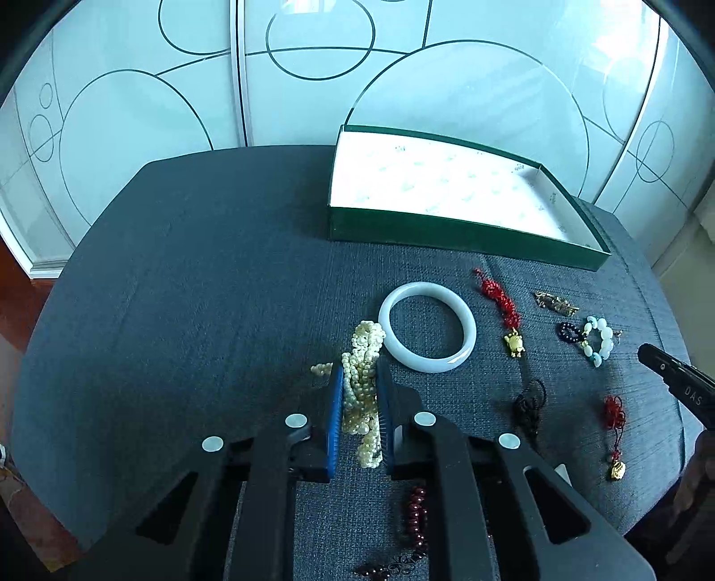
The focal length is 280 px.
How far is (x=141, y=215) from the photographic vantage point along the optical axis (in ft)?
0.795

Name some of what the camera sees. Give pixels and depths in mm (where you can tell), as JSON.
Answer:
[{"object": "pearls", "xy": [359, 375], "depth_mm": 117}, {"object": "bangle", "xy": [426, 333]}, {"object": "counter", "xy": [201, 277], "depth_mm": 195}]

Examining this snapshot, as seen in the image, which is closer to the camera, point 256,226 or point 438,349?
point 438,349

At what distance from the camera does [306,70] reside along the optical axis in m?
0.283

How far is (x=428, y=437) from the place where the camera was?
0.218ft

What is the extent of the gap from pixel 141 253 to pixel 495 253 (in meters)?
0.349

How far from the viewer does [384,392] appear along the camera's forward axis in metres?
0.087

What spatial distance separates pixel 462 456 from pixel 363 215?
0.597ft

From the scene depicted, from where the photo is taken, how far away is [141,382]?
13.9cm

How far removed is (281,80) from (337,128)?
121 millimetres

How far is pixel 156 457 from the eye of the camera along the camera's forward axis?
4.42 inches

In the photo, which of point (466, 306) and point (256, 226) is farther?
point (256, 226)

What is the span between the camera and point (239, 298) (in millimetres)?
186

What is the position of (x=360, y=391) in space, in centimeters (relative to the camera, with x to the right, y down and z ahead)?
(0.0, 4.0, 11.4)

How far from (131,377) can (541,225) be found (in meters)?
0.450

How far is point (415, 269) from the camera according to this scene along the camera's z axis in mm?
216

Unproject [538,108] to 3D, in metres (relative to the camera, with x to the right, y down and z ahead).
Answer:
(0.293, -0.314, 0.293)

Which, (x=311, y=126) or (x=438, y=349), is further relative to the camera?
(x=311, y=126)
